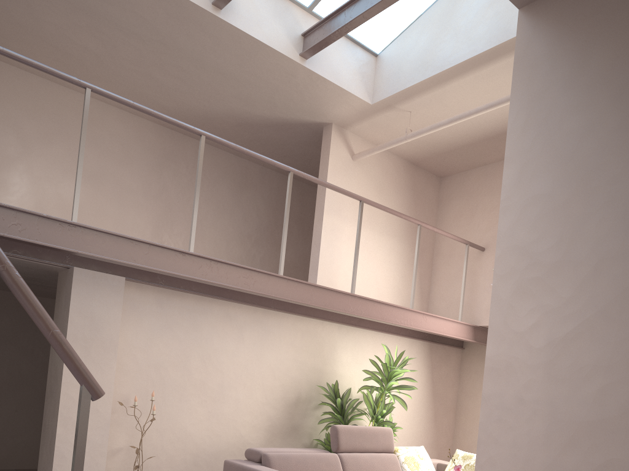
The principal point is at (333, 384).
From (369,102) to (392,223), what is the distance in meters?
1.53

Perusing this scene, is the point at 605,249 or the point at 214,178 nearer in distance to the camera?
the point at 605,249

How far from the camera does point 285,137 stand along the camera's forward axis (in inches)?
264

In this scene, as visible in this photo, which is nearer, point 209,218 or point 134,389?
point 134,389

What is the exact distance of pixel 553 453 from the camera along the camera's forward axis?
1.21 m

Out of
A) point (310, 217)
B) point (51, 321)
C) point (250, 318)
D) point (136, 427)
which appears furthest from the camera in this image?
point (310, 217)

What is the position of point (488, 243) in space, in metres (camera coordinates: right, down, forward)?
(1.90, -1.72, 6.81)

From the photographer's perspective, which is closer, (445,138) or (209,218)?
(445,138)

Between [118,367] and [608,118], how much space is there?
4343 mm

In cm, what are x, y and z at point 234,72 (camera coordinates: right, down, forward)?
(-96, -304, 541)

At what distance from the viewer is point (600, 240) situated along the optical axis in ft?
3.83

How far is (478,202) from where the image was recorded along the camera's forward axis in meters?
6.98

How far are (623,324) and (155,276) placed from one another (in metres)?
4.44

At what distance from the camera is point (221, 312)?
5.37m

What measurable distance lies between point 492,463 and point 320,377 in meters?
4.92

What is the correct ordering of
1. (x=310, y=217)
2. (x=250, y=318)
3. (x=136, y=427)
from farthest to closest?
(x=310, y=217), (x=250, y=318), (x=136, y=427)

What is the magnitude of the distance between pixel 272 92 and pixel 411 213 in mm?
2302

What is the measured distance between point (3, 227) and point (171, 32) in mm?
2573

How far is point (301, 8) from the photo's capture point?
5.15 meters

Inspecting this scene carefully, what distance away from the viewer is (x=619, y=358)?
112cm

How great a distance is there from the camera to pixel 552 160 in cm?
127

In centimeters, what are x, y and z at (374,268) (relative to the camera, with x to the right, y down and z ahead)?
(50, -140, 678)

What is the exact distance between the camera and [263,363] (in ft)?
18.7
